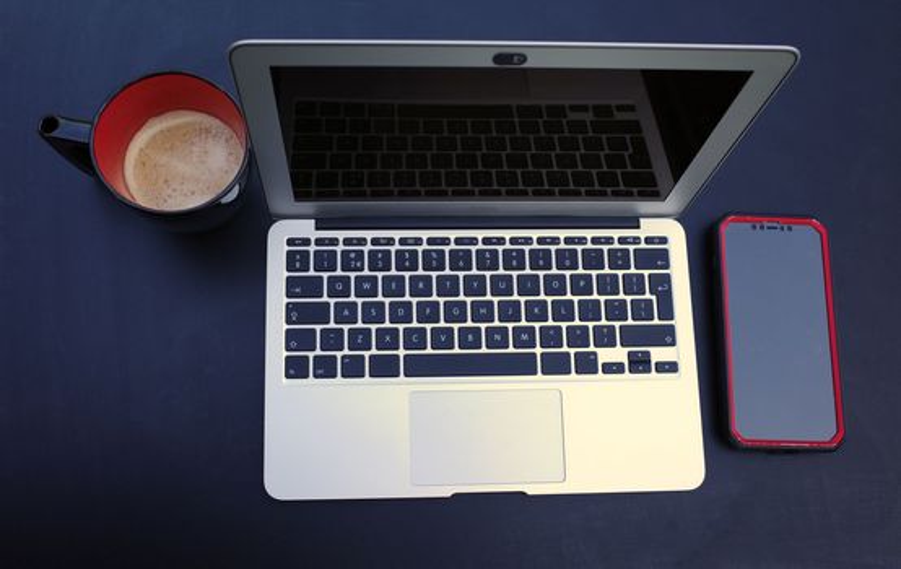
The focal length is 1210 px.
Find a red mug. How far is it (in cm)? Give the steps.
Pixel: (124, 125)
Endpoints: (41, 119), (248, 161)
Size in pixels = √((248 − 41)² + (161 − 119)²) = 211 px
Physical size ≈ 13.1 cm
Distance from the camera = focal length × physical size / size in pixels = 1210 × 13.1 / 211 = 75.1 cm
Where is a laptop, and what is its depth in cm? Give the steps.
Pixel: (485, 260)
Endpoints: (265, 485), (695, 46)
Size in pixels = √((695 − 265)² + (485 − 46)²) = 615 px
Physical size ≈ 38.9 cm
Distance from the camera = focal length × physical size / size in pixels = 1210 × 38.9 / 615 = 76.5 cm
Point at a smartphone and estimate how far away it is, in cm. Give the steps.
Pixel: (779, 334)
Endpoints: (766, 217), (791, 447)
Size in pixels = √((791 − 766)² + (447 − 217)²) = 231 px
Physical size ≈ 15.0 cm
Distance from the camera = focal length × physical size / size in pixels = 1210 × 15.0 / 231 = 78.6 cm
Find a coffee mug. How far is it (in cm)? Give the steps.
Pixel: (163, 148)
Endpoints: (41, 119), (246, 169)
Size in pixels = √((246 − 41)² + (169 − 119)²) = 211 px
Physical size ≈ 13.4 cm
Distance from the camera = focal length × physical size / size in pixels = 1210 × 13.4 / 211 = 76.8 cm
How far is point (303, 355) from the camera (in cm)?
76.2
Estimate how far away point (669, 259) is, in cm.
78.7
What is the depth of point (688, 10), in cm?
83.8
